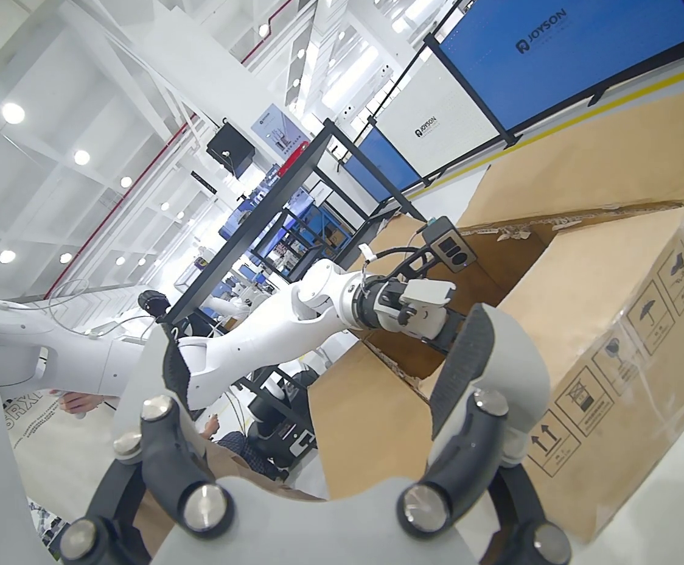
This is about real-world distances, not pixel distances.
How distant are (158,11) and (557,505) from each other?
534.8 centimetres

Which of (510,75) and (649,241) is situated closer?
(649,241)

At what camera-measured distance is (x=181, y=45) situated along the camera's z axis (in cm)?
351.0

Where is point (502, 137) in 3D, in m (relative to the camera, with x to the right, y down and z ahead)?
(1.425, -1.275, 2.620)

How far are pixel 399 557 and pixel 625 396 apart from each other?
252 millimetres

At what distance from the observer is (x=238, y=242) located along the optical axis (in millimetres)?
817

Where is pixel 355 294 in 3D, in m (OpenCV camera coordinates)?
(0.014, 0.017, 0.358)

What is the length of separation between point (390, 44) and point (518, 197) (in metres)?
5.422

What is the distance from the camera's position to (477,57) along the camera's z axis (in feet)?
7.335

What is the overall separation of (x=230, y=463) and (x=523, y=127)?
3.044 meters

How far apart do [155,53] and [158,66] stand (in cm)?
14.7

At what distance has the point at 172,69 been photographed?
354.3 centimetres

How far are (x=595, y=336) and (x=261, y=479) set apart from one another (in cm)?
93.3

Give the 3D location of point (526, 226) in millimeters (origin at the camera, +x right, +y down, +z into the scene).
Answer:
(217, -65, 351)

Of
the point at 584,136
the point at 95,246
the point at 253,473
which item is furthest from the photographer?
the point at 95,246

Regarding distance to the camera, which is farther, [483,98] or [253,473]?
[483,98]

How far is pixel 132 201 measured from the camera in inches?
179.92

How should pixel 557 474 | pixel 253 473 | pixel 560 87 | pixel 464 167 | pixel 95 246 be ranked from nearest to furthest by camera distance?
pixel 557 474 → pixel 253 473 → pixel 560 87 → pixel 464 167 → pixel 95 246

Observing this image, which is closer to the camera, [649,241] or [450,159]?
[649,241]

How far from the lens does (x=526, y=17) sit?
180.4 centimetres

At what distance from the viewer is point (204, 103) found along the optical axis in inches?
145.45

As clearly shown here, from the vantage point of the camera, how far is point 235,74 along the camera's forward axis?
371.5cm

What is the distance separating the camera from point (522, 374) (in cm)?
7.8
